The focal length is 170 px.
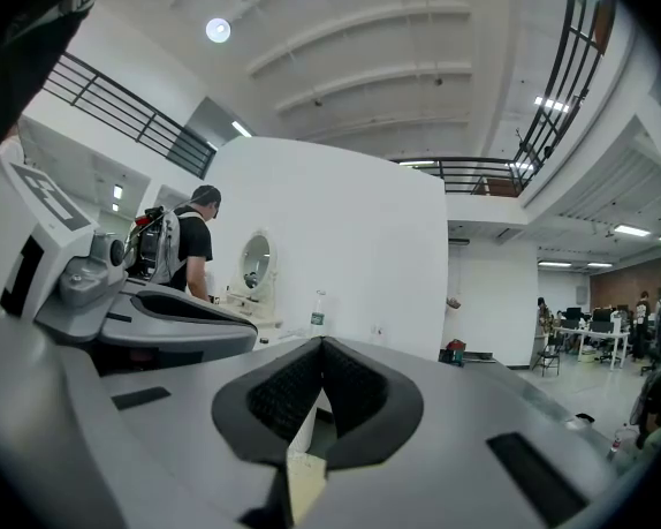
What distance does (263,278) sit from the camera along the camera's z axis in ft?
5.258

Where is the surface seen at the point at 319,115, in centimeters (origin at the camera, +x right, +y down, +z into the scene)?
(-29.0, -438.9, 414.4)

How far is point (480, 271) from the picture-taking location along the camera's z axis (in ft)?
9.858

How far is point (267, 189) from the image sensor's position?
1886 mm

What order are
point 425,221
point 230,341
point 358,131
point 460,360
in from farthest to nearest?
point 358,131 > point 460,360 > point 425,221 > point 230,341

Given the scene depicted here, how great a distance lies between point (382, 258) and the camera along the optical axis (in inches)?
48.87

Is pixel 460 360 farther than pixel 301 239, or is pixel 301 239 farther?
pixel 460 360

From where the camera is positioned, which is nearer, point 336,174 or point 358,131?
point 336,174

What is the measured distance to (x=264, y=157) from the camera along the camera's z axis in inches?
81.79

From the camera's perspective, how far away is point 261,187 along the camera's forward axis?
6.371 feet

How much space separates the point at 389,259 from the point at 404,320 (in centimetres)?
43.5

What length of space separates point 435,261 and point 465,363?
2776mm

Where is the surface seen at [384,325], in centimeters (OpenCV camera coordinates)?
(37.0, 42.3, 115.4)

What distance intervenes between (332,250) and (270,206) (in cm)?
95.2

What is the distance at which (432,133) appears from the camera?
4.002 meters

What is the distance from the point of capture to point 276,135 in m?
4.806

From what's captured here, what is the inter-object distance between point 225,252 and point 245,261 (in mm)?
437

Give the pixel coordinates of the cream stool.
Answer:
[302, 481]
